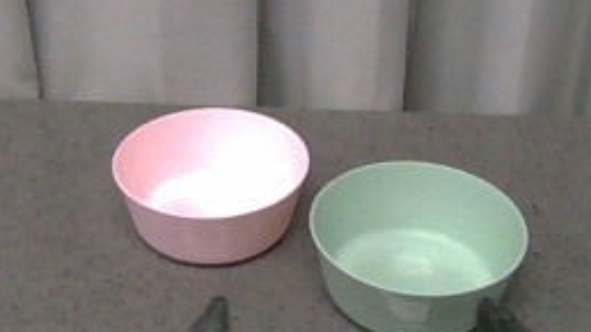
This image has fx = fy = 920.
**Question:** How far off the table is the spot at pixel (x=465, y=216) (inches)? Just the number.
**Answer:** 1.1

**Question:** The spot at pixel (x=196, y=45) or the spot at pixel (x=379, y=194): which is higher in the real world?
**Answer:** spot at pixel (x=196, y=45)

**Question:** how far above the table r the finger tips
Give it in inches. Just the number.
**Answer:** 10.8

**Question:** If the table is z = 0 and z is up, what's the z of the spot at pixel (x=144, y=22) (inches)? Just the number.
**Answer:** 2.7

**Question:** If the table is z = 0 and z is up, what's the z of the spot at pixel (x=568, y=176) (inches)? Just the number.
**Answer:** 0.0

